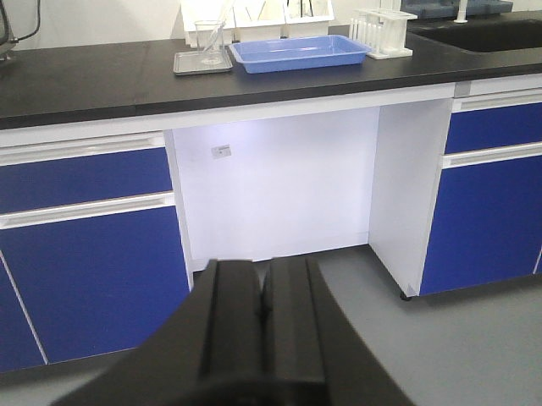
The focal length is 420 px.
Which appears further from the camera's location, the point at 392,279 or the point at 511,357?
the point at 392,279

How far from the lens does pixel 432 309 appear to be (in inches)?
51.18

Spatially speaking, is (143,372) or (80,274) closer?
(143,372)

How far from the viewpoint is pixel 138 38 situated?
4.699ft

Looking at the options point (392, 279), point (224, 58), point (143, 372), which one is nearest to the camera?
point (143, 372)

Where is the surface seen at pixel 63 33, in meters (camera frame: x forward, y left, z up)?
(1.382, 0.652, 0.505)

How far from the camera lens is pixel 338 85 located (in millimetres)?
865

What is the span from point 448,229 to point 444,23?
74.8 cm

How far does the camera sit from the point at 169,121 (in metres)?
0.84

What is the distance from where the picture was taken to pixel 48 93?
35.58 inches

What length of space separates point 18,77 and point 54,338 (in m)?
0.66

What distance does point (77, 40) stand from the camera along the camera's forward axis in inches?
55.09

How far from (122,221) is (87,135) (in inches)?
8.34

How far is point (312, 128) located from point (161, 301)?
2.225ft

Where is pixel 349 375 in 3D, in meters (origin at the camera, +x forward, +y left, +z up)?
(0.071, -0.015, -0.032)

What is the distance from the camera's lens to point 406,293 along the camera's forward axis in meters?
1.33

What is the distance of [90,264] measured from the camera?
0.96 m

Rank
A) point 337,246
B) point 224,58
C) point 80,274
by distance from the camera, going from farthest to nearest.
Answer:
1. point 337,246
2. point 224,58
3. point 80,274

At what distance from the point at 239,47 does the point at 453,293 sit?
1.02 metres

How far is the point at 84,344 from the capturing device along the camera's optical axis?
3.483 ft

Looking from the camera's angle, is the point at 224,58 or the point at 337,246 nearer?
the point at 224,58

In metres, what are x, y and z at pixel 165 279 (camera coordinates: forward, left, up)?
(1.033, 0.236, -0.232)

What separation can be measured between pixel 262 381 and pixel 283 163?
1.28 metres
